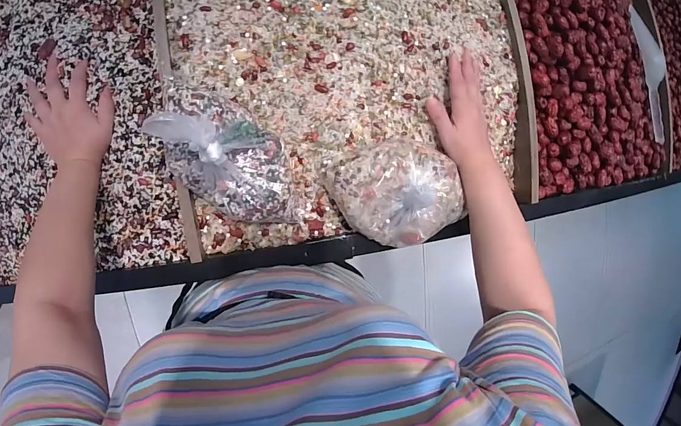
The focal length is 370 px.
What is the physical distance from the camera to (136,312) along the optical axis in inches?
48.32

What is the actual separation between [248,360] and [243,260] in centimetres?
23.9

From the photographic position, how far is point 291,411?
0.205 m

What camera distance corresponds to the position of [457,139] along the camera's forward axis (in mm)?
447

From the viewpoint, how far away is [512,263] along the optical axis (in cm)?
39.6

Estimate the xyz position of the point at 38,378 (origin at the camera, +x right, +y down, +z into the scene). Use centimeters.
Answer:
(-21.3, 12.3, 18.3)

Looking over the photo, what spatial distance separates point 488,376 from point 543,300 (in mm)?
160

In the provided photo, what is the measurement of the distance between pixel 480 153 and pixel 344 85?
187 mm

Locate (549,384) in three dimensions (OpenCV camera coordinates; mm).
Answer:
(179, 136, 249)

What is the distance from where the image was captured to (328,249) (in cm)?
48.1

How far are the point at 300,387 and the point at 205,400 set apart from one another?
0.202 feet

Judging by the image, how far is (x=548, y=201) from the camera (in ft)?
1.798

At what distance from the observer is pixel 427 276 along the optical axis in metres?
1.457

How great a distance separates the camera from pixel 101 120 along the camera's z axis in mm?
376

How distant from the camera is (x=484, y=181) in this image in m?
0.433

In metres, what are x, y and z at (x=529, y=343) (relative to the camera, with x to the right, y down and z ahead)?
(0.185, 0.119, 0.305)
